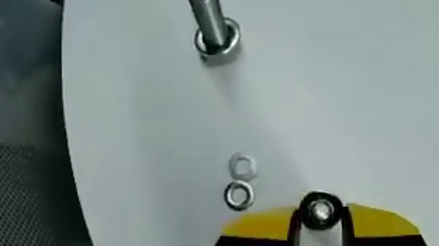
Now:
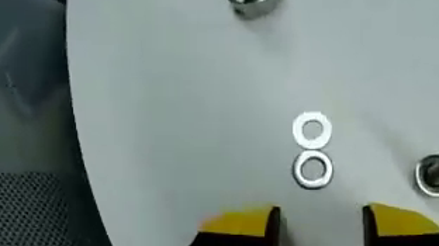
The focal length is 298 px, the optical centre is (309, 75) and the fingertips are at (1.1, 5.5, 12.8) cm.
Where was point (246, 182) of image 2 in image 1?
[192, 196]
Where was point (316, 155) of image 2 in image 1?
[243, 184]
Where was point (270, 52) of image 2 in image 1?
[226, 98]
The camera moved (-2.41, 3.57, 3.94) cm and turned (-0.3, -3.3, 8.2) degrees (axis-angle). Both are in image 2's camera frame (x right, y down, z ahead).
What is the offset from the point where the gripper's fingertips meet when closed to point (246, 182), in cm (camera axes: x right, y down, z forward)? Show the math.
In image 1: (192, 196)
Lens distortion: too large to triangulate
Estimated depth ≈ 13.6 cm
Right of the camera ≈ -3.0 cm
Down from the camera ≈ 5.2 cm
Offset = (right, down, depth) - fingertips = (-3.0, 5.2, 13.6) - (1.1, 5.5, 12.8) = (-4.1, -0.3, 0.8) cm
Is that point where the fingertips would close? maybe
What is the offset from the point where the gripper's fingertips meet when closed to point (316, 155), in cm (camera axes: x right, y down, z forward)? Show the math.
In image 1: (243, 184)
Lens distortion: too large to triangulate
Estimated depth ≈ 13.9 cm
Right of the camera = (x - centre x) * depth / focal length = (316 - 309) * 13.9 / 298 = 0.3 cm
Down from the camera = (y - centre y) * depth / focal length = (155 - 75) * 13.9 / 298 = 3.7 cm
Offset = (right, down, depth) - fingertips = (0.3, 3.7, 13.9) - (1.1, 5.5, 12.8) = (-0.8, -1.8, 1.1) cm
Is that point where the fingertips would close? maybe
